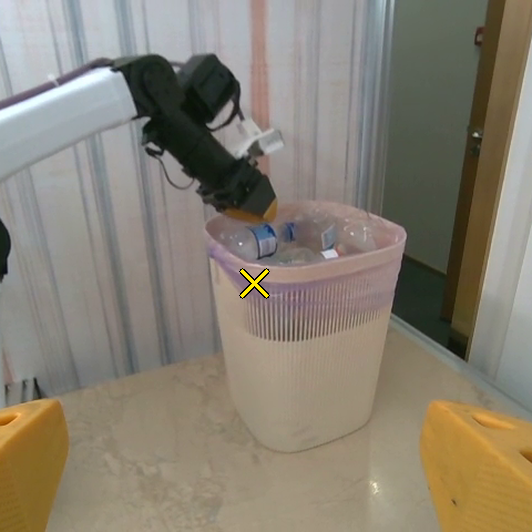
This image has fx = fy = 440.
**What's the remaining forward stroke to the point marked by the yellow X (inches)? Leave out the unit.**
14.8

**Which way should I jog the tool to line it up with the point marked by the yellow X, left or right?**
right

